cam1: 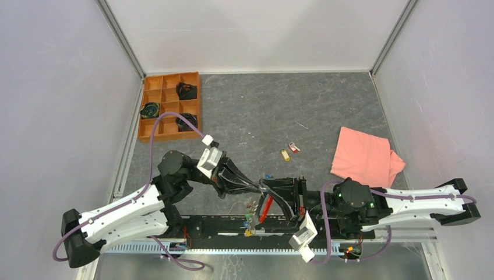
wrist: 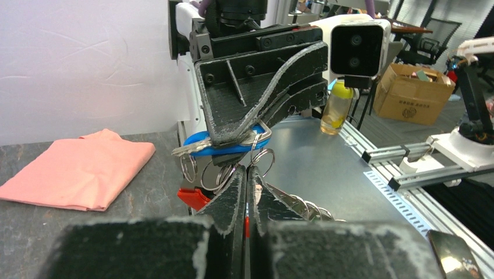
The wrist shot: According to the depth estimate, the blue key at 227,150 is 5 inches from the camera.
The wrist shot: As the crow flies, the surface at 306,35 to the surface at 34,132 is 31 inches.
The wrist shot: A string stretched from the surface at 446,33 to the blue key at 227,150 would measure 163 inches.
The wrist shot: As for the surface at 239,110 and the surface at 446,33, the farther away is the surface at 446,33.
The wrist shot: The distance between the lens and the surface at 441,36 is 126 inches.
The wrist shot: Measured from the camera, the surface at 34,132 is 27 inches away.
